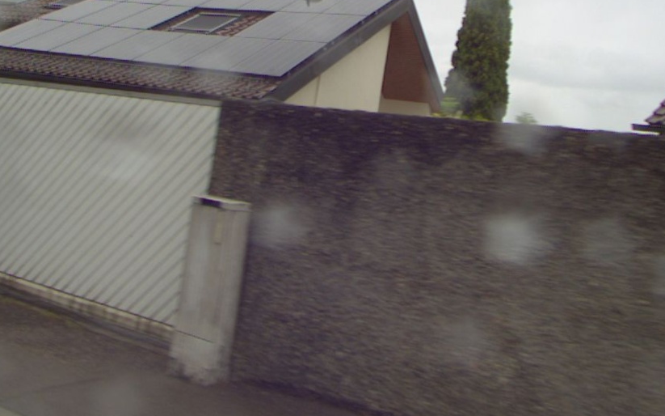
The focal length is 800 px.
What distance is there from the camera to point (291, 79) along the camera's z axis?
1385cm

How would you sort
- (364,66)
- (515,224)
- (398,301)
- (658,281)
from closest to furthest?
(658,281) < (515,224) < (398,301) < (364,66)

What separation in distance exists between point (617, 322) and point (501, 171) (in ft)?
3.22

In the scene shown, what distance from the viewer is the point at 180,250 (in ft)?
19.7

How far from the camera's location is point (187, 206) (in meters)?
6.04

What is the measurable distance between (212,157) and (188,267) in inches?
33.0

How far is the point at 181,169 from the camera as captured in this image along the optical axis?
20.0ft

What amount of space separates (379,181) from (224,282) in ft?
3.85

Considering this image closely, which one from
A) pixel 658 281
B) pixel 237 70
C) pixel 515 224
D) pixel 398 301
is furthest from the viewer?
pixel 237 70

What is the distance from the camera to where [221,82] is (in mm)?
13917

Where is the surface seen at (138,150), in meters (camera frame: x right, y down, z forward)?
(-1.56, -0.45, 6.34)

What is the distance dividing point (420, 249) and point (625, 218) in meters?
1.14

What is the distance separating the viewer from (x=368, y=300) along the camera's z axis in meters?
4.82

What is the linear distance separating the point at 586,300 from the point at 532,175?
27.5 inches

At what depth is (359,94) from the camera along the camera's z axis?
17584mm

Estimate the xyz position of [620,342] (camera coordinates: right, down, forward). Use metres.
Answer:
(1.44, 0.64, 4.05)

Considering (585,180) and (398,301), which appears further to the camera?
(398,301)

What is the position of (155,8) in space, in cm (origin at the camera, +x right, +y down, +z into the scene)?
(-424, -459, 1881)

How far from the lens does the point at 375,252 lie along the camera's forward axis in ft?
15.8

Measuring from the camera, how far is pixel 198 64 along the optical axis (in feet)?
48.6

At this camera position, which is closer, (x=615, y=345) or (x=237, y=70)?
(x=615, y=345)

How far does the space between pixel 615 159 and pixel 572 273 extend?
61 cm
